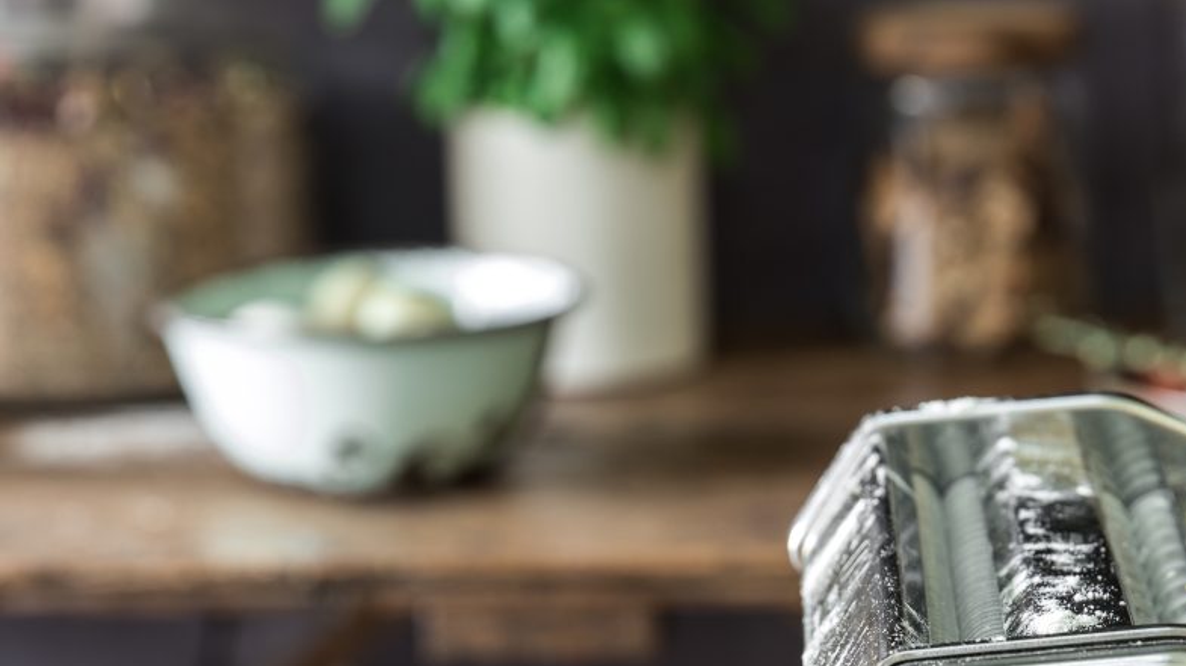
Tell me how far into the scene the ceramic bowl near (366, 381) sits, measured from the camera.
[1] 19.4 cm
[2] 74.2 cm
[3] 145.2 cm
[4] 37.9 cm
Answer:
[3] 145.2 cm
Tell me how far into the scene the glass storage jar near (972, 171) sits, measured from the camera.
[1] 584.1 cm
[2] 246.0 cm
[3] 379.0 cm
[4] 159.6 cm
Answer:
[4] 159.6 cm
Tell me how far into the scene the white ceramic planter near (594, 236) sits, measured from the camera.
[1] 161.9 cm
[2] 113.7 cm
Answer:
[1] 161.9 cm
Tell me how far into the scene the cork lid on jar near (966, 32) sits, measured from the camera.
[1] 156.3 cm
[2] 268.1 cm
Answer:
[1] 156.3 cm
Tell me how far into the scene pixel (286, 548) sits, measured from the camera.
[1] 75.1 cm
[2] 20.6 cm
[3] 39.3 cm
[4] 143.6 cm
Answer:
[4] 143.6 cm
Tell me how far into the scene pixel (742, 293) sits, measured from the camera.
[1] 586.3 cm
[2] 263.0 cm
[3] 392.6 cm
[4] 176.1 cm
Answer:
[4] 176.1 cm
